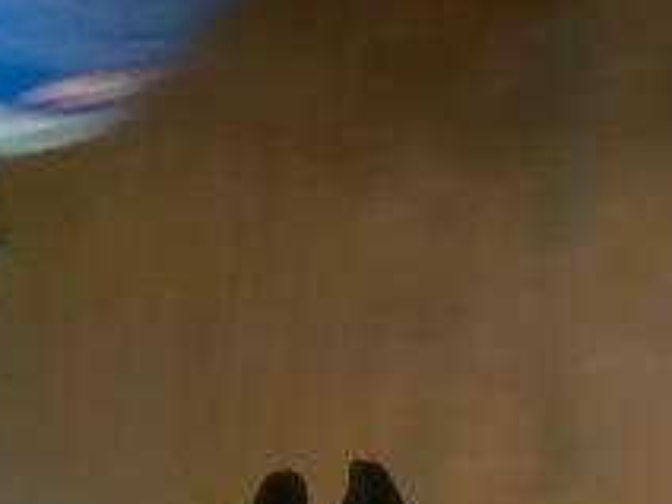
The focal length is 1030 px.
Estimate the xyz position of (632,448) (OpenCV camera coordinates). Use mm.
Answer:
(46, 30, 165)

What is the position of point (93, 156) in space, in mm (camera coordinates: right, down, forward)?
(-48, -19, 200)

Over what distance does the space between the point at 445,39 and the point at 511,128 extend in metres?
0.017

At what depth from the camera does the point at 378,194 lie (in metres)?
0.172

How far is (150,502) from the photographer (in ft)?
0.722

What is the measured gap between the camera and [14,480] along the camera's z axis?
240mm

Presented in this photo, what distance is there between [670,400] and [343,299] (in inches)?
2.21

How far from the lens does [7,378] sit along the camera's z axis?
0.231m

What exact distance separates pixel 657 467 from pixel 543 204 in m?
0.045

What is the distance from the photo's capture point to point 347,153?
0.173 m

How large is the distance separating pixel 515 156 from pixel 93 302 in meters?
0.097

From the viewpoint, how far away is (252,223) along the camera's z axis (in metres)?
0.187

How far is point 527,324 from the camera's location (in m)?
0.167

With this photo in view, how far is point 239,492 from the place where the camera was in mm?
207

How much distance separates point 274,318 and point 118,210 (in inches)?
1.52

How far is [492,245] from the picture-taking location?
16.5 cm

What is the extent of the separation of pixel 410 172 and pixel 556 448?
0.051 m

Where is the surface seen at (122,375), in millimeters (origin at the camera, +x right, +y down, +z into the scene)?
(-44, 25, 214)
